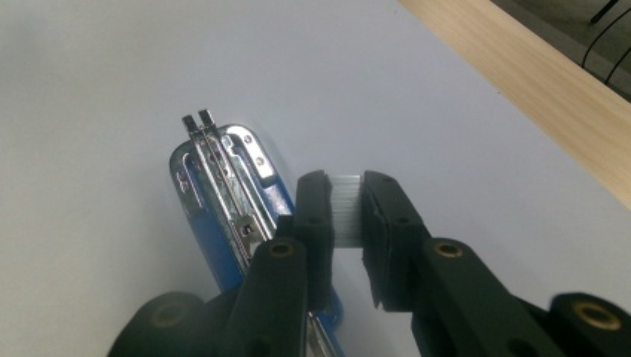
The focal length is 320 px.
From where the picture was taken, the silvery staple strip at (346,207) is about 9.9 cm away.
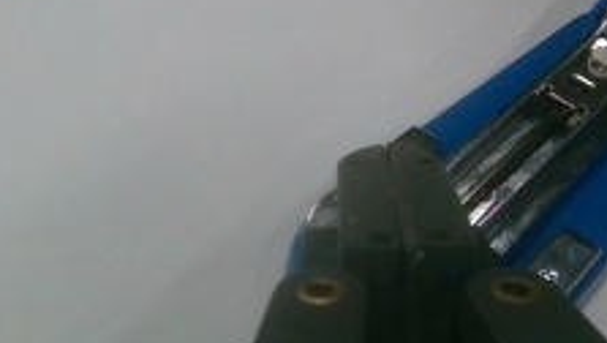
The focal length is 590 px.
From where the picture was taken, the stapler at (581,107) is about 13.2 cm away.
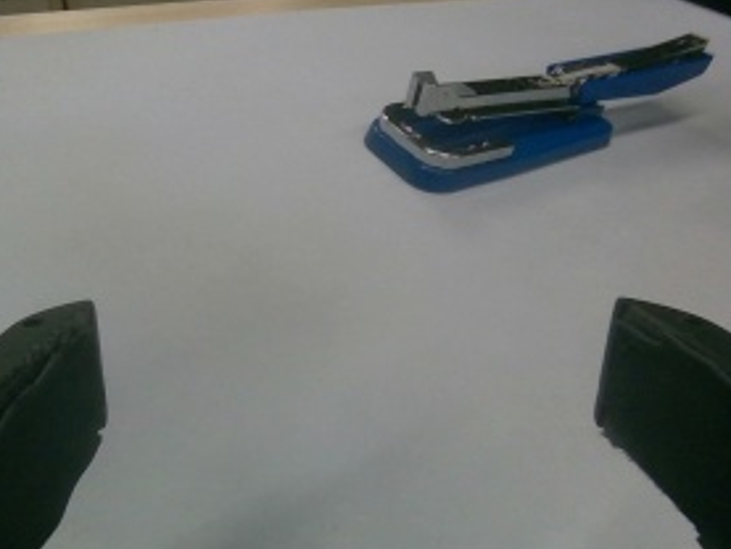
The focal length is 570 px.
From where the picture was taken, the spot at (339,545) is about 13.8 cm away.
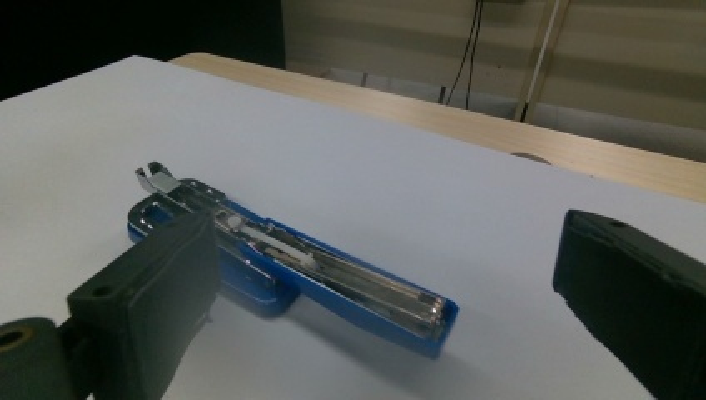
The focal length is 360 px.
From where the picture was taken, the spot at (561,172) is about 28.3 cm away.
